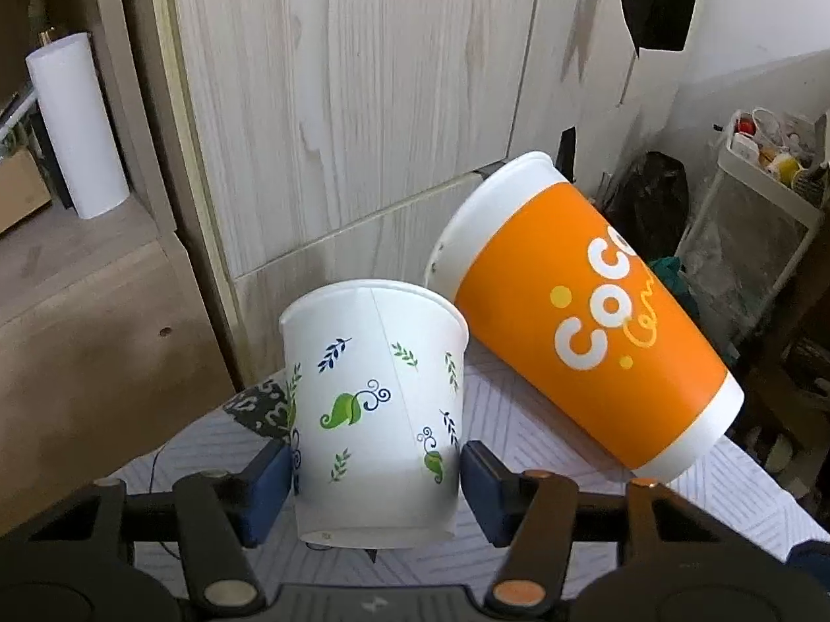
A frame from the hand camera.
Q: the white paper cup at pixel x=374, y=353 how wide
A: 5.2cm.
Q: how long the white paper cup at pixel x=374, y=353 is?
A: 8.1cm.
